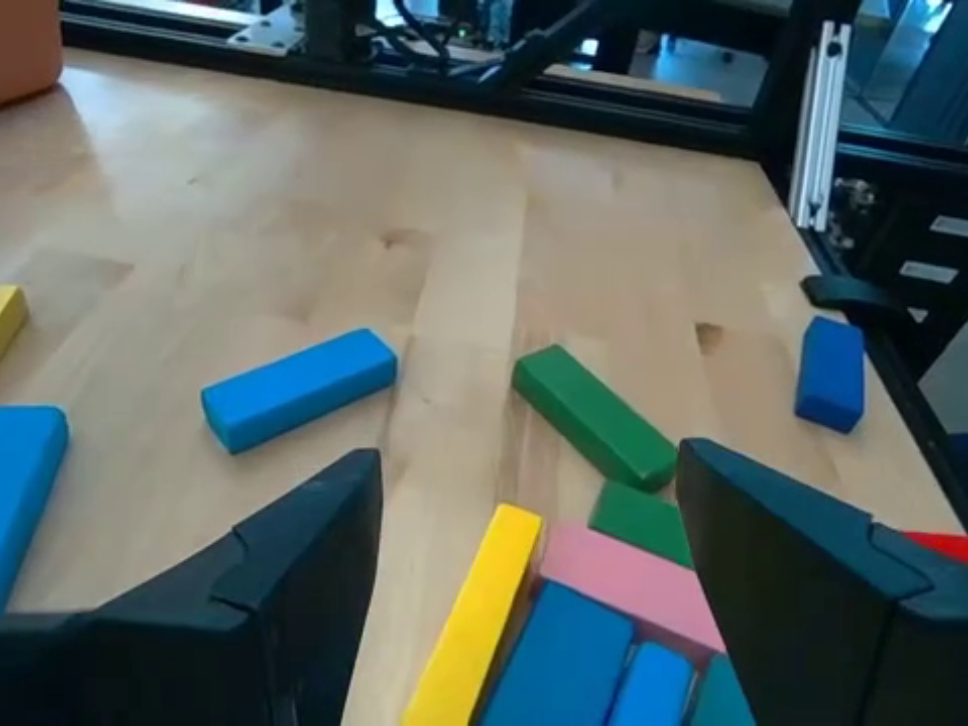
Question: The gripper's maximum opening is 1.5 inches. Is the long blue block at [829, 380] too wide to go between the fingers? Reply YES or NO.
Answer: NO

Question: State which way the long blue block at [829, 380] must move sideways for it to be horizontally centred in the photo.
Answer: left

